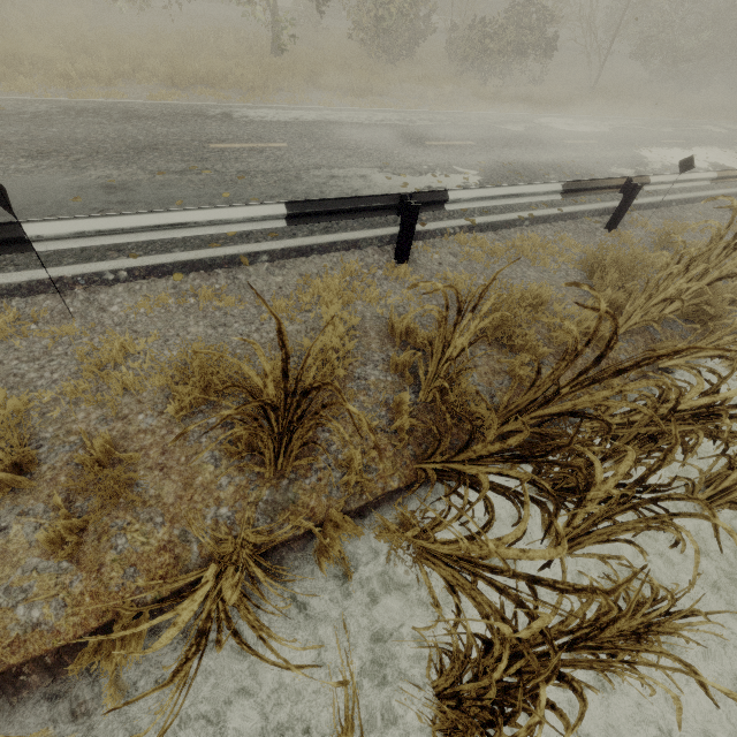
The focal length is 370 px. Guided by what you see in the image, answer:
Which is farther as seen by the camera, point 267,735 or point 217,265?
point 217,265

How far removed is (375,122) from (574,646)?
1151cm

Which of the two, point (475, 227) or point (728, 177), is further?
point (728, 177)

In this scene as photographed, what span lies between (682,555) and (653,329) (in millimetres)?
3109

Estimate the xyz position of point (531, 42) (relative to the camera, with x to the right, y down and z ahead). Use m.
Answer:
(7.48, -14.98, 16.91)

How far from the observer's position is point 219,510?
2.83 m

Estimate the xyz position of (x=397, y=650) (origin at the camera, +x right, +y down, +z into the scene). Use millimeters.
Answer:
(220, 2112, 2764)

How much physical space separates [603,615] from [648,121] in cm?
2215

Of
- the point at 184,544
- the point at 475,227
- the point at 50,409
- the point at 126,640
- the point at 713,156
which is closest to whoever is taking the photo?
the point at 126,640

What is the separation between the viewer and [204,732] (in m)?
2.32

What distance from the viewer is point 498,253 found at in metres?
6.09

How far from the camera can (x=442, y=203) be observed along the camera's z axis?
5547 mm

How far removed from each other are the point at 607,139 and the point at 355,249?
38.9ft

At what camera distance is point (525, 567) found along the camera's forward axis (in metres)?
3.32

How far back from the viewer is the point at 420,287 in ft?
17.1

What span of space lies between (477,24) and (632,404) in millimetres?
20807

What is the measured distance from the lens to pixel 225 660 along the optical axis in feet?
8.28

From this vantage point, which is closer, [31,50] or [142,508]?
[142,508]

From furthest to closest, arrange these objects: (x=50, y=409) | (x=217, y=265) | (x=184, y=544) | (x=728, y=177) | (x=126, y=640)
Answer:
(x=728, y=177) → (x=217, y=265) → (x=50, y=409) → (x=184, y=544) → (x=126, y=640)

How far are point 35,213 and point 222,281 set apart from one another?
2662 millimetres

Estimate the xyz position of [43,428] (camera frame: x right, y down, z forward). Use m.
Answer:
(-2.69, 0.50, 3.04)

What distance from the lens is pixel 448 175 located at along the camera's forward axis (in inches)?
306

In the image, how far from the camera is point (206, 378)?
128 inches
